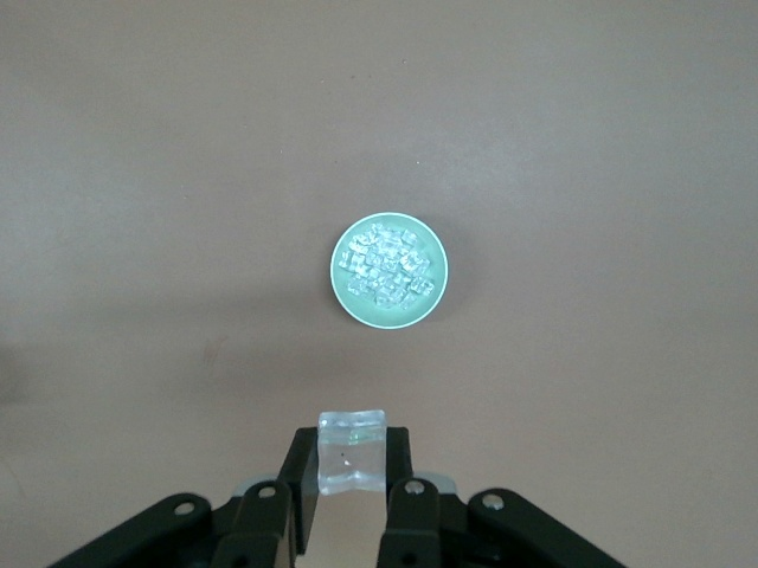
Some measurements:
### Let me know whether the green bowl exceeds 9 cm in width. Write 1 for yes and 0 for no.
1

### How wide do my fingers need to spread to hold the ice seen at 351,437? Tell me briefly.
Maybe 2.1 cm.

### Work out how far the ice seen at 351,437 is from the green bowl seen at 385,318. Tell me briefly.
I'd say 40.9 cm.

